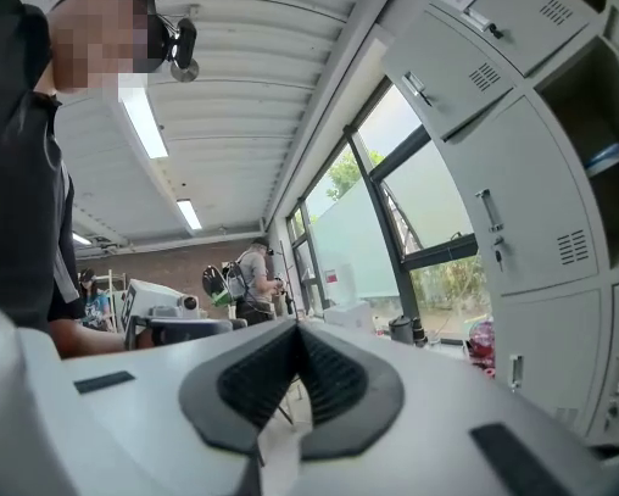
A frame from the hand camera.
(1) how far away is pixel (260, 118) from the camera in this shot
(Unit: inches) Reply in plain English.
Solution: The estimated depth of pixel (260, 118) from the camera is 67.6 inches.
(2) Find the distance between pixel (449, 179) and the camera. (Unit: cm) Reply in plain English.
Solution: Measured from the camera, pixel (449, 179) is 110.6 centimeters away.
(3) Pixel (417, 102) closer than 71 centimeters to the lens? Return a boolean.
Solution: True
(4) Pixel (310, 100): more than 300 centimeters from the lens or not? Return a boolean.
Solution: False
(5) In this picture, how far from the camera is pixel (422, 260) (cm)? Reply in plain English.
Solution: Pixel (422, 260) has a depth from the camera of 132.6 centimeters.
